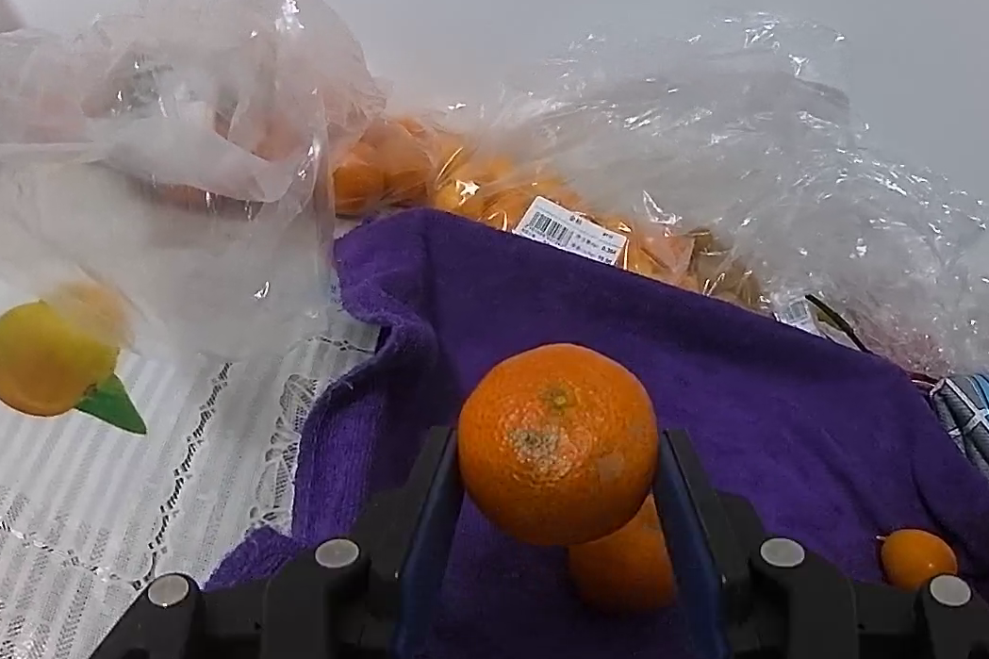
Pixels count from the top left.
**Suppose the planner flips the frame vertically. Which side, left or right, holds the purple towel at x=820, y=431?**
Right

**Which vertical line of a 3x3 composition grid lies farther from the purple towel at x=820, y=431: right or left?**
Left

